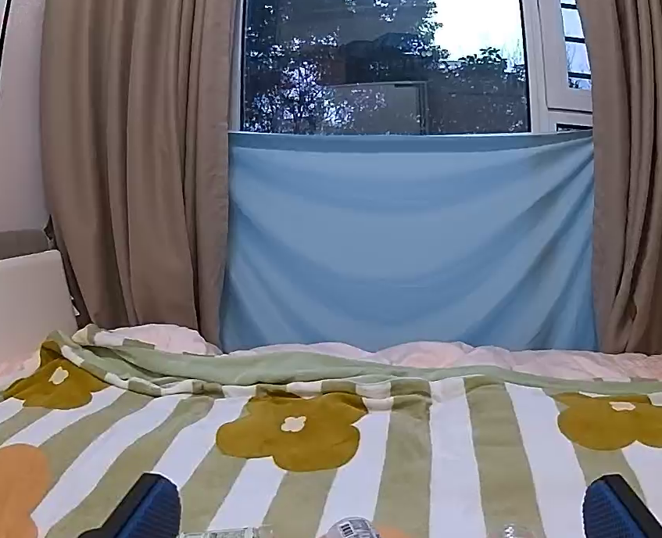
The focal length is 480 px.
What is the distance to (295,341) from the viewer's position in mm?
1394

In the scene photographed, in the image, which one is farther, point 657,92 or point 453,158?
point 453,158

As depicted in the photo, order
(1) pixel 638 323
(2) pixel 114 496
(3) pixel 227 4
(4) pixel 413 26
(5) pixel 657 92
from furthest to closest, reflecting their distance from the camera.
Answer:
(4) pixel 413 26 → (3) pixel 227 4 → (1) pixel 638 323 → (5) pixel 657 92 → (2) pixel 114 496

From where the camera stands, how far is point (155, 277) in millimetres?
1215

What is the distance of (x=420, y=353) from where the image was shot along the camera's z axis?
1.05 meters

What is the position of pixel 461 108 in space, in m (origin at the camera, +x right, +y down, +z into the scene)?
(0.356, -0.465, 1.281)

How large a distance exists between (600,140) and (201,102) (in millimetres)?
1026

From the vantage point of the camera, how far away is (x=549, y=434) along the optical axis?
634 millimetres

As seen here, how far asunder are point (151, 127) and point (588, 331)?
4.361ft

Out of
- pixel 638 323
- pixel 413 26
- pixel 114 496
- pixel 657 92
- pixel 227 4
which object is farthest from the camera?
pixel 413 26

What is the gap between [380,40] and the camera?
4.245 feet

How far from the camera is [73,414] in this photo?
756 mm

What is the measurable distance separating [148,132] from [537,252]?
1099mm

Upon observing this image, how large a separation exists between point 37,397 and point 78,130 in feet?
2.64

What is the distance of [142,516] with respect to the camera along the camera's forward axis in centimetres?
8.3

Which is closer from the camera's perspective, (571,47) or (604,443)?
(604,443)

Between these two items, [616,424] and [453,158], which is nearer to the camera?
[616,424]

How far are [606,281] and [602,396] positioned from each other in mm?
477

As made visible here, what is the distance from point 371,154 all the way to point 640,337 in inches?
34.26

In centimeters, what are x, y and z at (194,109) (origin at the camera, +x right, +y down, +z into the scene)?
(-36.6, -43.1, 120.0)

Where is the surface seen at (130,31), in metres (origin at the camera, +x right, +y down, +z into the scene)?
(-0.589, -0.707, 1.198)

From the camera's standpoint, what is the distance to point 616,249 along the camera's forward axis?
1.06 metres

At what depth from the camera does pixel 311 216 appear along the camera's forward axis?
4.396ft
